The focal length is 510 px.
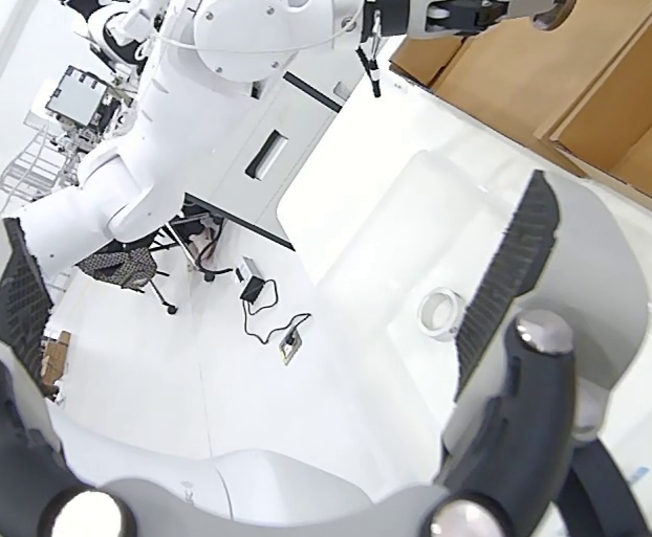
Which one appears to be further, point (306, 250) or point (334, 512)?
point (306, 250)

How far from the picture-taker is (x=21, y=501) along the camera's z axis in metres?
0.06

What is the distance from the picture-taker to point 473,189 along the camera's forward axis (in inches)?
21.27

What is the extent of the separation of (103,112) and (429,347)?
392.8cm

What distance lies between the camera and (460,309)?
487 millimetres

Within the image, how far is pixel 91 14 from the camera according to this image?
166.8cm

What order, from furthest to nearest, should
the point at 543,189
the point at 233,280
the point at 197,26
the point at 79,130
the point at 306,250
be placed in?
the point at 79,130, the point at 233,280, the point at 306,250, the point at 197,26, the point at 543,189

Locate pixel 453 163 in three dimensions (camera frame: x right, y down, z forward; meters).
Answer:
(0.139, -0.117, 0.580)

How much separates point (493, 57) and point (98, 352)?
166.03 inches

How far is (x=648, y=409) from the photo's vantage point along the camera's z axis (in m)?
0.34

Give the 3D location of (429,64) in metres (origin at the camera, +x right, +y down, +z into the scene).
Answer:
(0.131, -0.268, 0.650)

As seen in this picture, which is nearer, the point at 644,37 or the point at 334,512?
the point at 644,37

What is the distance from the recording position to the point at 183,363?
2.90m

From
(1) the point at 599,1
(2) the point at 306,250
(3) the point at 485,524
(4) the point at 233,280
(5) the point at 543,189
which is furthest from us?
(4) the point at 233,280

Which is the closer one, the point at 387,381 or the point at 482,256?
the point at 482,256

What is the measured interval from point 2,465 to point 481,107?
59.4 cm

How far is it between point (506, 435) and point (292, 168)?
3.475 ft

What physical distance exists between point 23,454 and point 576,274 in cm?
8.6

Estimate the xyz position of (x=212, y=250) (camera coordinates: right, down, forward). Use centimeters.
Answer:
(-76.0, -9.4, 313.8)

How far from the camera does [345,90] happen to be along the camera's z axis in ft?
3.48

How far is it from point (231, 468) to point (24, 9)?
203.28 inches

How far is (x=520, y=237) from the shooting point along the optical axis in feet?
0.34

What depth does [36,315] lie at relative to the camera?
100 millimetres
